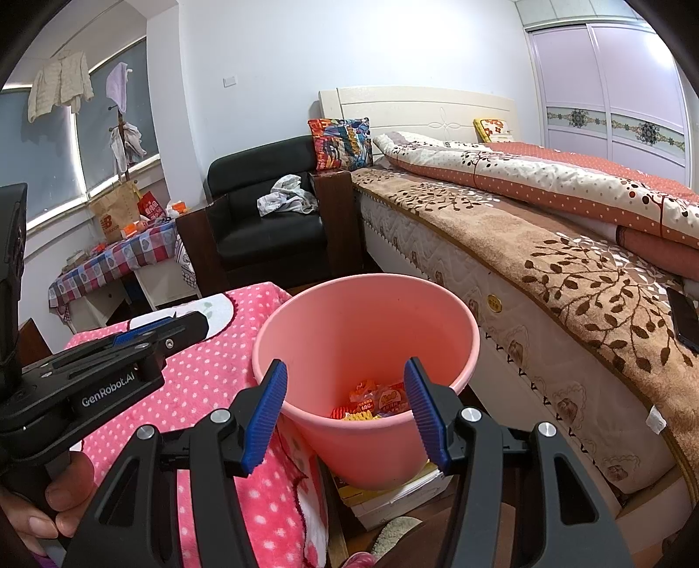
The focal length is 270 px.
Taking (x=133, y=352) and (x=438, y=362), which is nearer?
(x=133, y=352)

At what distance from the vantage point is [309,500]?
21.0 cm

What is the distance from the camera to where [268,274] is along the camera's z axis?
4.357 feet

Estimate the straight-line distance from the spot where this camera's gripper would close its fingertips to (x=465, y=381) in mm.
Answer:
109

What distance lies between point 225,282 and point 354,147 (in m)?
1.113

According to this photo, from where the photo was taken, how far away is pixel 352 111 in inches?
59.30

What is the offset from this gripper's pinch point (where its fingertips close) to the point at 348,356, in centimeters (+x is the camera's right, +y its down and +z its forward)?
(0.0, 5.1, 25.9)

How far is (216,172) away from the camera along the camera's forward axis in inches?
59.09

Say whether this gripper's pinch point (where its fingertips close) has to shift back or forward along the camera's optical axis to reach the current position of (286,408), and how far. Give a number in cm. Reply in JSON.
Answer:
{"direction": "forward", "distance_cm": 5.7}

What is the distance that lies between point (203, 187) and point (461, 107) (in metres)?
2.054

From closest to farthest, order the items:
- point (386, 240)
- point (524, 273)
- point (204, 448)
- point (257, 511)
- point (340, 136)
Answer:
point (204, 448) < point (257, 511) < point (524, 273) < point (386, 240) < point (340, 136)

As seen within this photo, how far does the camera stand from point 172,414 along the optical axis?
0.228 m

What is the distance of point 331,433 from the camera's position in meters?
0.177

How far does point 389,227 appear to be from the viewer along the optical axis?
0.975 metres

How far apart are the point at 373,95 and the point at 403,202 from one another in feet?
4.288

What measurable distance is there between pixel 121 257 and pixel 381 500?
1624mm

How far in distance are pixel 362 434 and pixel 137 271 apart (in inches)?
63.56

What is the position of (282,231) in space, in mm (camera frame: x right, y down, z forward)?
(-312, -315, 1245)

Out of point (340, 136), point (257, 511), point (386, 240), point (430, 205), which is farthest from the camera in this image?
point (340, 136)

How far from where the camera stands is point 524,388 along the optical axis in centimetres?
40.7

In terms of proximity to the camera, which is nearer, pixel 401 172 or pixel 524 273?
pixel 524 273

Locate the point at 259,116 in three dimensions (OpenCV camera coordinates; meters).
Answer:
(-0.618, -1.262, 1.507)

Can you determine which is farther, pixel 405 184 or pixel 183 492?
pixel 405 184

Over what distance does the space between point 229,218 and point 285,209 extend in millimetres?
381

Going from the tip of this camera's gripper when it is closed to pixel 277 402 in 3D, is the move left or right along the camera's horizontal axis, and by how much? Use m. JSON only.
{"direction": "left", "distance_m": 0.031}

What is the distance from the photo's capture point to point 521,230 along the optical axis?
0.452 meters

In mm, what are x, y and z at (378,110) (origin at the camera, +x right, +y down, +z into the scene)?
(210, -1286, 1531)
